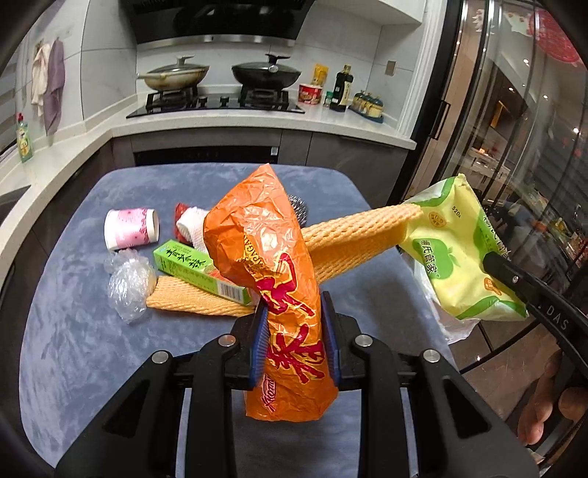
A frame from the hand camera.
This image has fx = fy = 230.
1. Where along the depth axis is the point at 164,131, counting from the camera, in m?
0.657 m.
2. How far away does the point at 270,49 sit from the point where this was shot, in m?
0.932 m.
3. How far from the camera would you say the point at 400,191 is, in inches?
44.4 in.
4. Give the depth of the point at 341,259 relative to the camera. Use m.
0.181 m.
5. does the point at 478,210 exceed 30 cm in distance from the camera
No.
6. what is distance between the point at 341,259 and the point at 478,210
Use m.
0.135 m.
